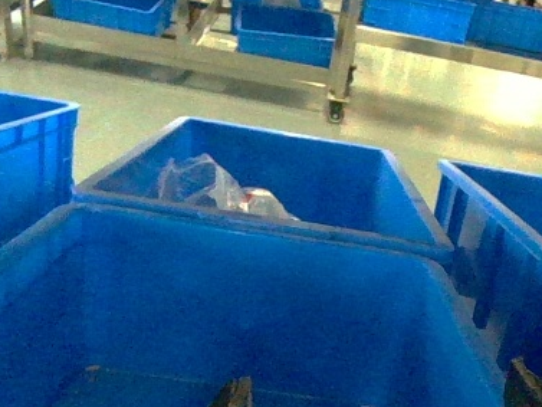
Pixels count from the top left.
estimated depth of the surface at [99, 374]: 526 millimeters
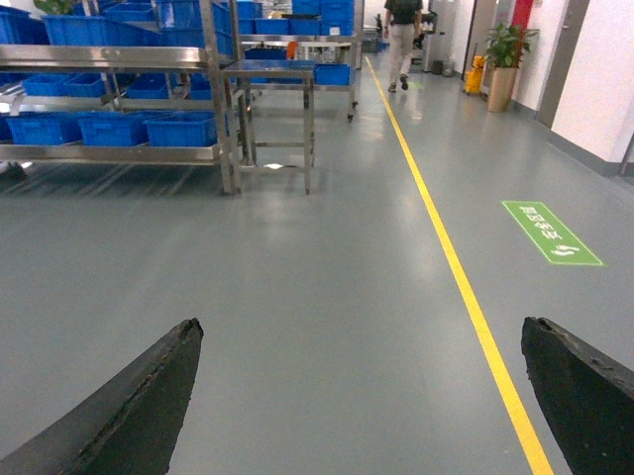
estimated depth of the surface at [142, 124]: 2516 millimeters
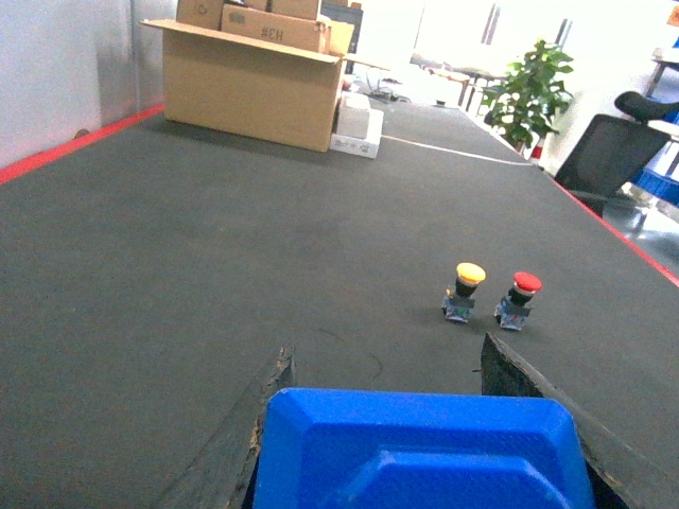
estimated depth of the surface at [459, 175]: 1274 millimeters
